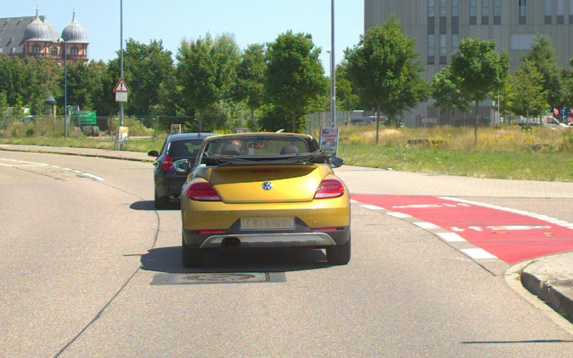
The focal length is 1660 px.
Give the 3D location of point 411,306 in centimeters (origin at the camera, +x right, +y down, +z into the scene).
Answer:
(102, 103, 1350)

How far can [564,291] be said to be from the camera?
13.7 m

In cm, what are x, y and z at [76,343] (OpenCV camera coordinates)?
(-145, 112, 1141)

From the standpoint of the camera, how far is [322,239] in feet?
54.2

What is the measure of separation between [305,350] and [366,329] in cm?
125

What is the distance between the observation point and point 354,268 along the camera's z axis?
16902mm

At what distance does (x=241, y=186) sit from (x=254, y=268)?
3.46ft

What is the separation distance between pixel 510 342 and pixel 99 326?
3.08 m

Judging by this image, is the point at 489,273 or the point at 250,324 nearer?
the point at 250,324

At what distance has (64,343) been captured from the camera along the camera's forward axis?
11.4 meters

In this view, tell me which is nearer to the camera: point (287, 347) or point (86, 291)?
point (287, 347)

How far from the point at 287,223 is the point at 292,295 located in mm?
2155

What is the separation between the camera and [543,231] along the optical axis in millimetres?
22015

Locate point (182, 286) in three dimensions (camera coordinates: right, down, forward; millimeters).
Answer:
(-965, 989, 15326)

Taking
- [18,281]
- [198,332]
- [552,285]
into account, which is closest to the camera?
[198,332]

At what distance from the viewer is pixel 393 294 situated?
14327 mm

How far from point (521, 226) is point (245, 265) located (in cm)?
675

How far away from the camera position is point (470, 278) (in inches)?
612

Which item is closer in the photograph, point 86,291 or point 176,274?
point 86,291

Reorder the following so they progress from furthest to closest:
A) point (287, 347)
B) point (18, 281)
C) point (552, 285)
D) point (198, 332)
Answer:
1. point (18, 281)
2. point (552, 285)
3. point (198, 332)
4. point (287, 347)

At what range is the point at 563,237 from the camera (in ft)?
69.8

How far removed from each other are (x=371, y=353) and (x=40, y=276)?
21.6 ft

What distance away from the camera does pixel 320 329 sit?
39.4 ft
